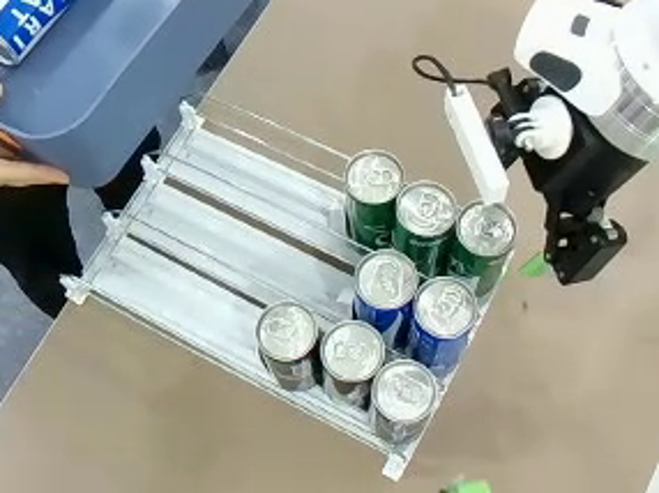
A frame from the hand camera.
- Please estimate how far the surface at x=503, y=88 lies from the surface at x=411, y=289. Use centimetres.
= 19.7
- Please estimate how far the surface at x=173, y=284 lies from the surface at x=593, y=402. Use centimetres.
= 42.8
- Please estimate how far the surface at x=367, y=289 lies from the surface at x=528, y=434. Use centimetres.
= 23.1
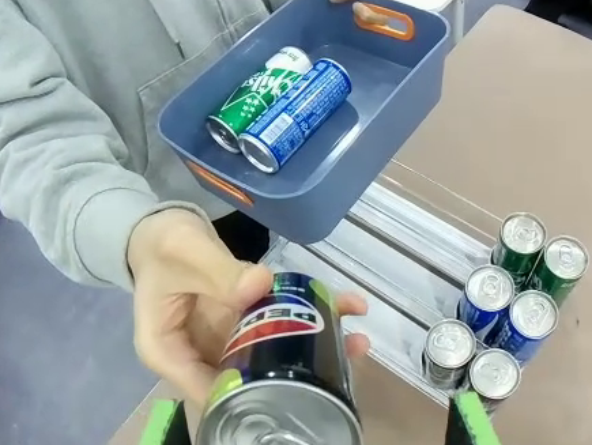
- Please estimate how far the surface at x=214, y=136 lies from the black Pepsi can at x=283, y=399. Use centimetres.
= 39.4
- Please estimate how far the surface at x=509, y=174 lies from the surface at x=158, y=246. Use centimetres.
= 58.3
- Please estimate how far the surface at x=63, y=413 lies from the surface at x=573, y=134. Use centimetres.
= 177.8
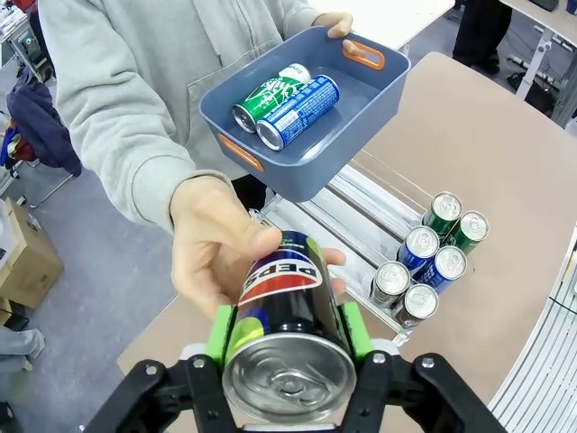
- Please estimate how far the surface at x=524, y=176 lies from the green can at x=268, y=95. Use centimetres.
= 62.2
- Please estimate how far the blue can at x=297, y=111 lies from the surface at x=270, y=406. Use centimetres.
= 39.0
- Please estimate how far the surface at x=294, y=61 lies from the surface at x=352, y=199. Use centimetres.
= 29.6
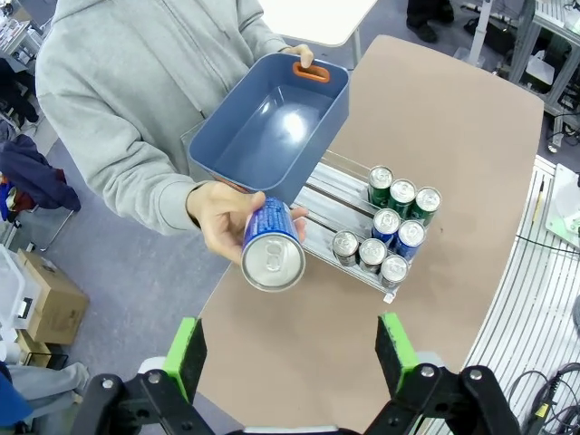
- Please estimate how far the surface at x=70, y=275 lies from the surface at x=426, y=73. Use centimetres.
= 242.7
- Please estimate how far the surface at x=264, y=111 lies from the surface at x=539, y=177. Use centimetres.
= 87.6
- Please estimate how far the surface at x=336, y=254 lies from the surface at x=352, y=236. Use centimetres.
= 4.7
